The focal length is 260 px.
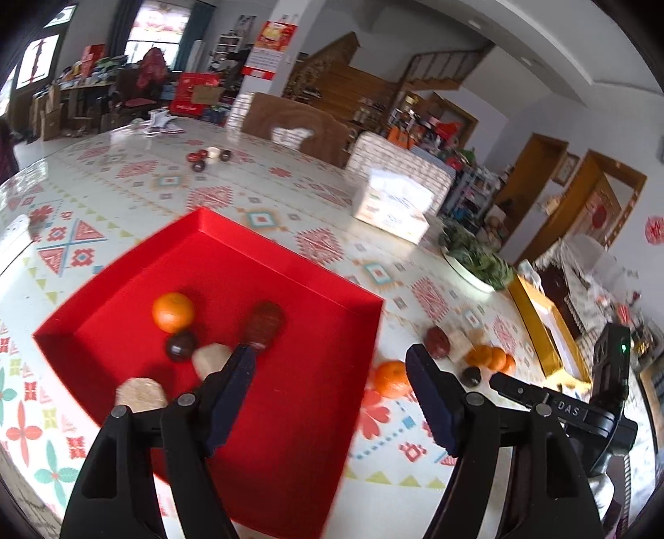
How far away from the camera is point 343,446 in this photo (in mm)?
147

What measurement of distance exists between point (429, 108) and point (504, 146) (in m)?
1.528

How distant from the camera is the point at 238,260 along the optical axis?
26.8cm

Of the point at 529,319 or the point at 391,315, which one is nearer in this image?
the point at 391,315

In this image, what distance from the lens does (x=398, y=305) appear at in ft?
1.073

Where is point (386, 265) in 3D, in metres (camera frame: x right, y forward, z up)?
(0.086, 0.390, 0.022)

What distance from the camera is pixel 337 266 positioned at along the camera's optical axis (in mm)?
338

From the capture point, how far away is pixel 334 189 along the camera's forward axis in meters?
0.545

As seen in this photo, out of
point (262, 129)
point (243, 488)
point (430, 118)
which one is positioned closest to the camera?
point (243, 488)

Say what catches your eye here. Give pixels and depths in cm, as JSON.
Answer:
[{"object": "dark round fruit", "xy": [181, 346], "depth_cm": 15.4}, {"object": "red tray", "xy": [316, 394], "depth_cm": 19.3}, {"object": "reddish-brown date", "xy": [264, 326], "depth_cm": 19.6}]

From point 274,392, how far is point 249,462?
6.2cm

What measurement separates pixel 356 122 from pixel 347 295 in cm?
348.3

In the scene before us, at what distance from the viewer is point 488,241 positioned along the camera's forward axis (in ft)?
10.131

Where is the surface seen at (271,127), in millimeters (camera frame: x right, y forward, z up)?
(-221, 809, 563)

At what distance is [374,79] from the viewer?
3.362 m

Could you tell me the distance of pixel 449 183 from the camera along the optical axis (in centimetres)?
90.9

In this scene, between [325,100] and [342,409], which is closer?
[342,409]

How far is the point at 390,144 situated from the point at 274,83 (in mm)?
1995
